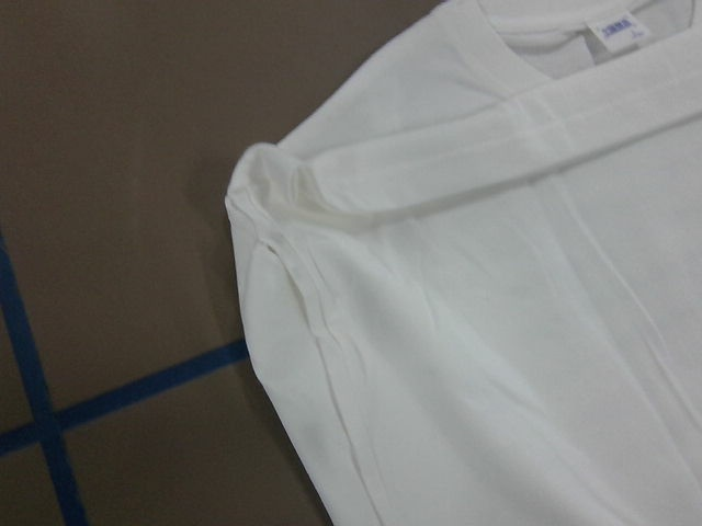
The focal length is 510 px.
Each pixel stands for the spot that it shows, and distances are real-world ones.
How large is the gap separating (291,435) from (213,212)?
0.338 feet

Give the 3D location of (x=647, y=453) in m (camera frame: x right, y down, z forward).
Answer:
(0.135, 0.085, 0.232)

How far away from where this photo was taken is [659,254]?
0.812 ft

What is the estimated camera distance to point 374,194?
0.753 ft

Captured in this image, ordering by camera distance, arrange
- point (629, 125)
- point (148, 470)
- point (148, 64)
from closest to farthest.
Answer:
point (148, 470)
point (148, 64)
point (629, 125)

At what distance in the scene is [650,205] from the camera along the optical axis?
0.251 metres

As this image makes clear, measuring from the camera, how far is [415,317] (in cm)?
22.2

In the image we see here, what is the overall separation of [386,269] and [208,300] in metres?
0.079

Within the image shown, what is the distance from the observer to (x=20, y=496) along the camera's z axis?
202mm

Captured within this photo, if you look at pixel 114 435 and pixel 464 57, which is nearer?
pixel 114 435

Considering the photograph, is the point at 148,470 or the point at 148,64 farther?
the point at 148,64

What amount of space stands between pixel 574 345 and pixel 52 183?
0.798 feet

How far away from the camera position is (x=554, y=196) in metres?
0.247

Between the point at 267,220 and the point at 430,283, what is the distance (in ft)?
0.256

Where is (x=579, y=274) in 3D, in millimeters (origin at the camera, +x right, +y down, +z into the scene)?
(108, 4, 241)

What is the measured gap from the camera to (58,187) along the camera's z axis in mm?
221

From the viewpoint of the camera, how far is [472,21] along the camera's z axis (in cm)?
25.3

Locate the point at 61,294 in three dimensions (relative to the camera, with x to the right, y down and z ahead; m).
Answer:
(-0.122, 0.012, 0.215)

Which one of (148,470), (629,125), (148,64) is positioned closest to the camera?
(148,470)

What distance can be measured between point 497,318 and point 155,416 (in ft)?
0.508

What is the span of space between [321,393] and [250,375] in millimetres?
32

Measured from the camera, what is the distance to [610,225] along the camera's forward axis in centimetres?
24.8

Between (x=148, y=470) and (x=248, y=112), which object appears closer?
(x=148, y=470)
